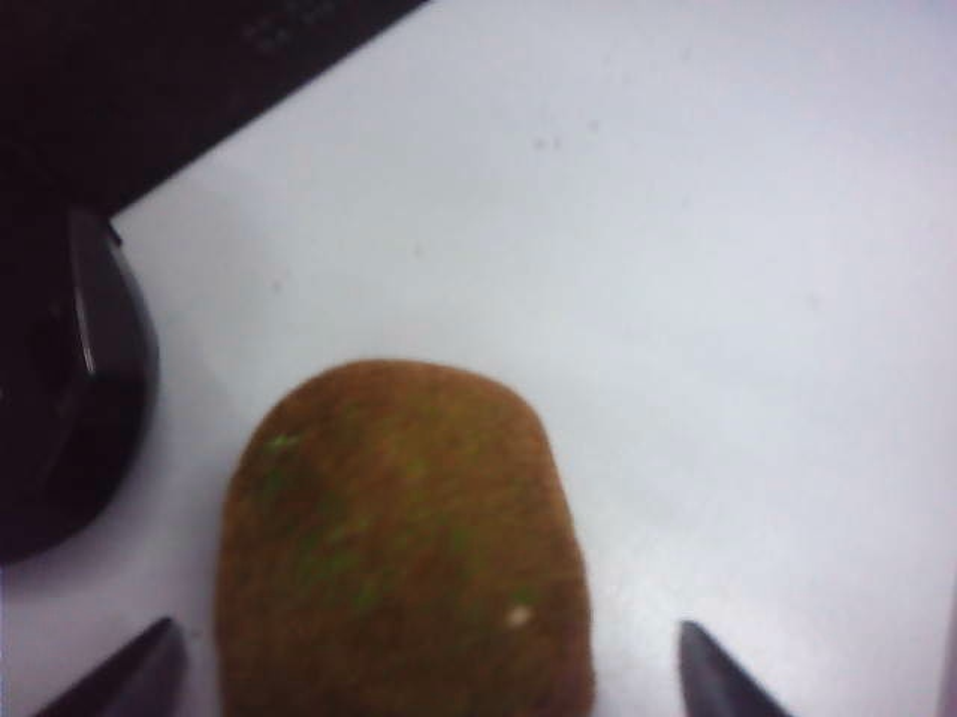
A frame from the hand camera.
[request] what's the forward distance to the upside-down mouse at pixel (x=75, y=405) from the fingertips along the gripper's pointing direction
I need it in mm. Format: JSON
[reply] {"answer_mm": 24}
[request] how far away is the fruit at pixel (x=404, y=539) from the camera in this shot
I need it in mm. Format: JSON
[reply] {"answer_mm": 88}
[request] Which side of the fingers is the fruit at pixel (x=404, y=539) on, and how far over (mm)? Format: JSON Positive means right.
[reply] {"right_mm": -2}
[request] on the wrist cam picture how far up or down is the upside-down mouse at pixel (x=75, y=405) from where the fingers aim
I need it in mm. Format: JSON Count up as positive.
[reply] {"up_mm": 21}
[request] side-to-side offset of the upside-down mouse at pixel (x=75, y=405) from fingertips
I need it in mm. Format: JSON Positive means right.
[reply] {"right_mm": -56}
